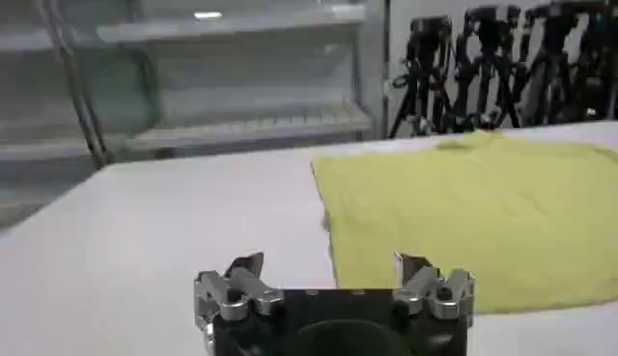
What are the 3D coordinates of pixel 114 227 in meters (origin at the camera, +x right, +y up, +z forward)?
(-0.254, -0.059, 0.411)

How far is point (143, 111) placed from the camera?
129.2 centimetres

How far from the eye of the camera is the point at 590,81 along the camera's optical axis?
1263 millimetres

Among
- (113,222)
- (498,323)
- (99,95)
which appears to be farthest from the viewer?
(99,95)

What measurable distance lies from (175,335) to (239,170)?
0.322m

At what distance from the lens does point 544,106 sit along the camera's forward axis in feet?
4.291

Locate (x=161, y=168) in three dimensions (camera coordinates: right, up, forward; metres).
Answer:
(-0.271, 0.024, 0.581)

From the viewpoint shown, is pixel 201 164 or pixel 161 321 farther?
pixel 201 164

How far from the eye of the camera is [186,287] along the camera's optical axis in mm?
304

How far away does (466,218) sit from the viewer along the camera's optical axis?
0.367 metres

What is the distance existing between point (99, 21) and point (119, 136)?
36.4 cm

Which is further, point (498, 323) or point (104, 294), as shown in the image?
point (104, 294)

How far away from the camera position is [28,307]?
0.977 feet

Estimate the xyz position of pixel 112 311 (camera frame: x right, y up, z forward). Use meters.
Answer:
(-0.178, -0.116, 0.285)

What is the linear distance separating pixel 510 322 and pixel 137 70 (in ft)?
4.948

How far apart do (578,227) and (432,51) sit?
1.005m

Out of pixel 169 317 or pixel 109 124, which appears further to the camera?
pixel 109 124

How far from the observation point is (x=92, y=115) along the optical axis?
1003 mm

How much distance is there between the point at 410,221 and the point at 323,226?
0.102m

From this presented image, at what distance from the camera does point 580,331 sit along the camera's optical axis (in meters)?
0.232

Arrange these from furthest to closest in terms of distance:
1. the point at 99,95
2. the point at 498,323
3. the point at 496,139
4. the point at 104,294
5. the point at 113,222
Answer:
1. the point at 99,95
2. the point at 496,139
3. the point at 113,222
4. the point at 104,294
5. the point at 498,323

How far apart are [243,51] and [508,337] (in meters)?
1.404

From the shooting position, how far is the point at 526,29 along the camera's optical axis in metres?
1.386
